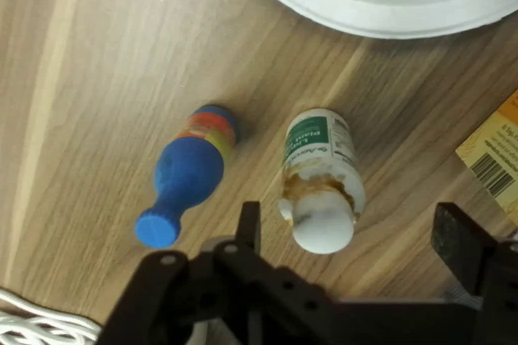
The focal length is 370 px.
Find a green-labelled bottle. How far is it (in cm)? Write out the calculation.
Pixel: (322, 177)
Edges: (281, 176), (363, 186)
Apparent size = √((363 − 281)² + (186 − 176)²) = 83 px
Physical size ≈ 3.9 cm
Depth = focal length × physical size / apparent size = 370 × 3.9 / 83 = 17.4 cm
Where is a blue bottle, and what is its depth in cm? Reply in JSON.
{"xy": [189, 173], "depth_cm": 17.0}
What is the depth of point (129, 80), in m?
0.231
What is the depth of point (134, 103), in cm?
23.8
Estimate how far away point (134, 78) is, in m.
0.230
